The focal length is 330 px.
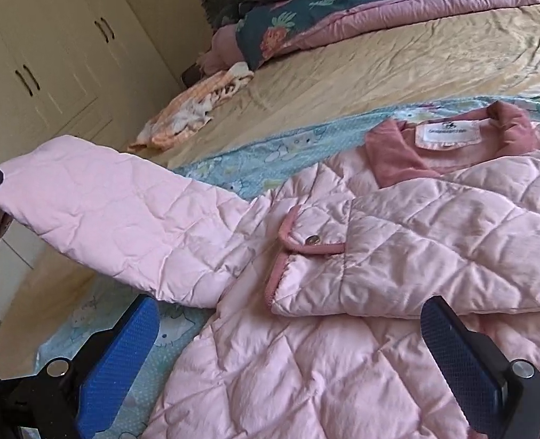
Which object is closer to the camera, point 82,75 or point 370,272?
point 370,272

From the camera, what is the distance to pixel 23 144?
1574 mm

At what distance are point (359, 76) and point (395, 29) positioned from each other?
1.257ft

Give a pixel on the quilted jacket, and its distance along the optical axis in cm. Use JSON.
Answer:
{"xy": [399, 339], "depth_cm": 23.8}

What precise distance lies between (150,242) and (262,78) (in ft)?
3.040

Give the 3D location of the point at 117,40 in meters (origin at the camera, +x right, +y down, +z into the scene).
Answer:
(-1.229, -1.383, 2.097)

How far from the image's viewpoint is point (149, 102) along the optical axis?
7.891ft

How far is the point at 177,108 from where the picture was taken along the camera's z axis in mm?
1122

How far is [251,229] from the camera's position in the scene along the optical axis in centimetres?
41.0

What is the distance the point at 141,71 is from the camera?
2330mm

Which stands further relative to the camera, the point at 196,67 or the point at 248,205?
the point at 196,67

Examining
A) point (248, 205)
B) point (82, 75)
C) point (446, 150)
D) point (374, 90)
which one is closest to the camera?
point (446, 150)

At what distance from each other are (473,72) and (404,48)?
11.41 inches

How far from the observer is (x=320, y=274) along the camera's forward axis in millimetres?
293

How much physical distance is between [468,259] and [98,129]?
2389 mm

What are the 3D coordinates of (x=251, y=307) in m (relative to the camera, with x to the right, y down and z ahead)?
(-0.019, 0.090, 0.326)

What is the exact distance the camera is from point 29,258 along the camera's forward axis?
1.638 metres

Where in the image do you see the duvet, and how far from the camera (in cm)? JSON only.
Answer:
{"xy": [346, 2], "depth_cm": 97.3}

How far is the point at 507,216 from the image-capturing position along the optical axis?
22.8 centimetres
